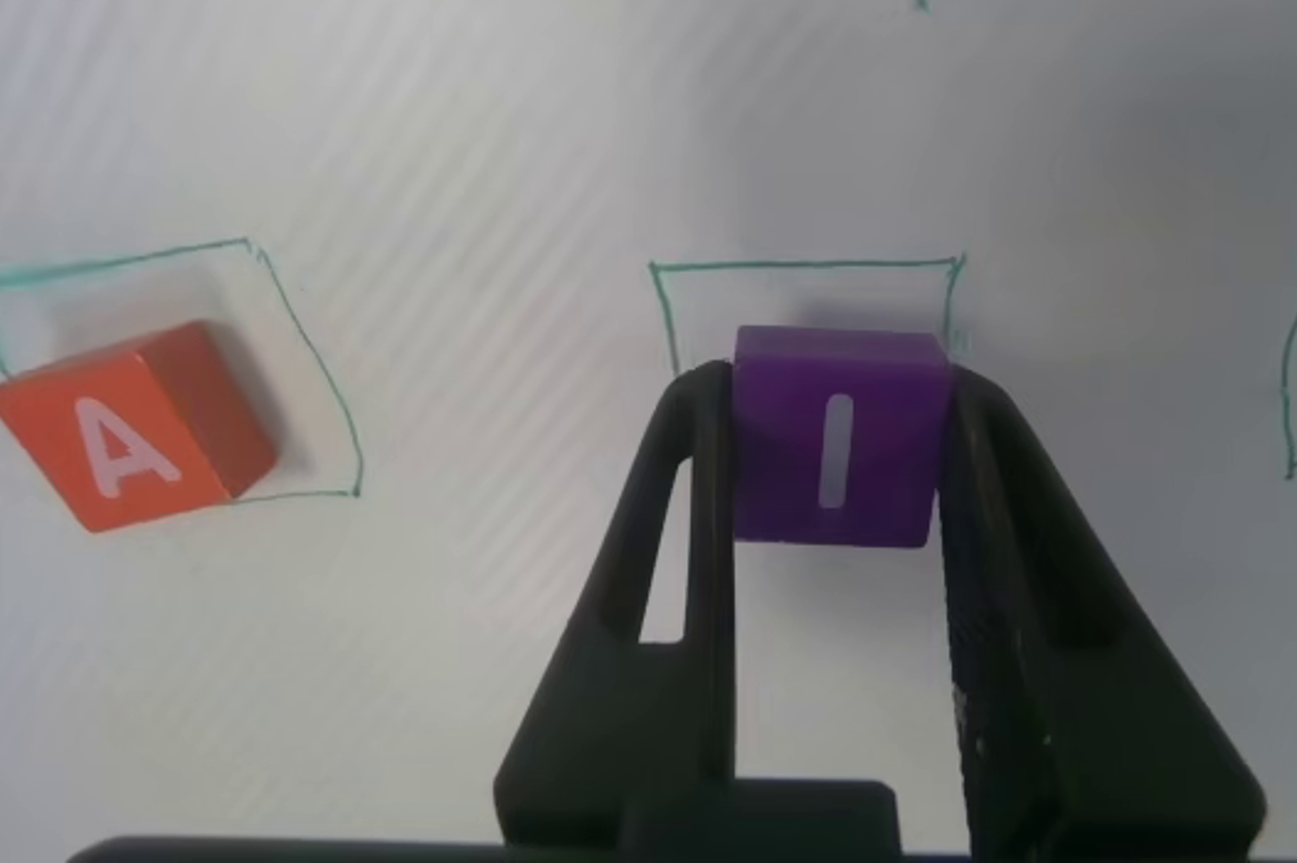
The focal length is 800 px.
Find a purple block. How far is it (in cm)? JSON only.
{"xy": [837, 390], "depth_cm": 10.9}
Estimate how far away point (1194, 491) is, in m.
0.156
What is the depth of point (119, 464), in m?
0.136
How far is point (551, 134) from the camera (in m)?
0.127
